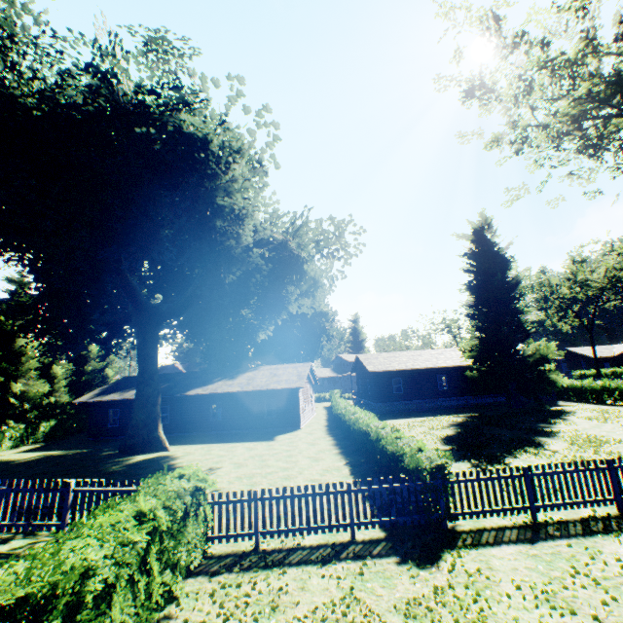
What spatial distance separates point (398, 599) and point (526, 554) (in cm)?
338

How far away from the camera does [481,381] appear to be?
3033cm

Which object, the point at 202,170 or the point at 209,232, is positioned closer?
the point at 202,170

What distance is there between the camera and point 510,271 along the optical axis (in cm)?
3059

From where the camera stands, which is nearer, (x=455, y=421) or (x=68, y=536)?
(x=68, y=536)

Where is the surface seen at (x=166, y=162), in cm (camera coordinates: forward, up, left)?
(1675, 803, 777)

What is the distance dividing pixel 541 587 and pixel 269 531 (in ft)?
19.6

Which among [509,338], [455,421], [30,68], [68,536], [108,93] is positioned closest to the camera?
[68,536]

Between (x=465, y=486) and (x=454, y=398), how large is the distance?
28038 millimetres

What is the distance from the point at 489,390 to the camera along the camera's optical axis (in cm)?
3419

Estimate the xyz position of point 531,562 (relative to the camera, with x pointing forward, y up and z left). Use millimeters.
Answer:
(6746, -5428, -4775)

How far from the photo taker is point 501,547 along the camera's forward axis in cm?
736

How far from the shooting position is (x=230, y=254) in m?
18.4

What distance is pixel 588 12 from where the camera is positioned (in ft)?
37.8

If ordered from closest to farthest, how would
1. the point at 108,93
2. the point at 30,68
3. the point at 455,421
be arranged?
the point at 30,68
the point at 108,93
the point at 455,421

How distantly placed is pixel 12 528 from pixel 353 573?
8.72 metres

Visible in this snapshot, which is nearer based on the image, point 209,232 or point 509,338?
point 209,232

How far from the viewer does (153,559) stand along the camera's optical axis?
5570 mm

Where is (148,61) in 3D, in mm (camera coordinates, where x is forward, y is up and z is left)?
(17203, 13789, 9005)

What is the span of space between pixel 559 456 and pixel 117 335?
30.3m

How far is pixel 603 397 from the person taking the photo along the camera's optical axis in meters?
30.1

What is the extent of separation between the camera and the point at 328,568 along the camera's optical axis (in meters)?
7.05

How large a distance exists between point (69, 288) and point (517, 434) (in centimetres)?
3086
